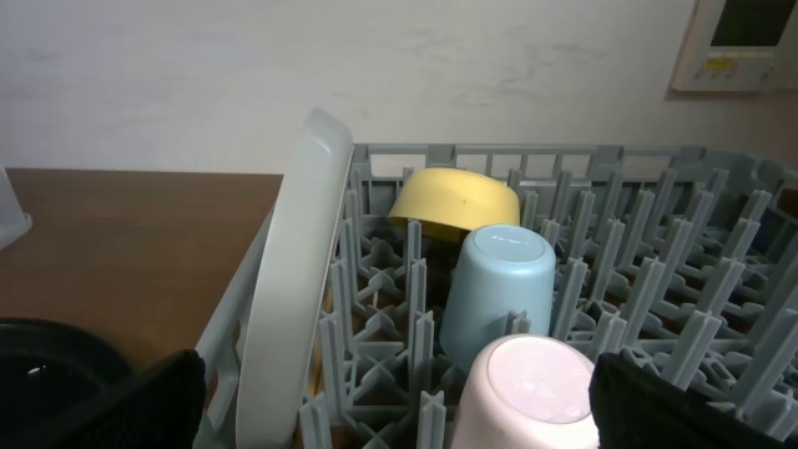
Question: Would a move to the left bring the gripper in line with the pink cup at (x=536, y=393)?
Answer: nope

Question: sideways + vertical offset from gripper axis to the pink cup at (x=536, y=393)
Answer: right 2.2 in / down 2.3 in

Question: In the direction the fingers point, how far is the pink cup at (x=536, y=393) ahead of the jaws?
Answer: roughly 1.8 in

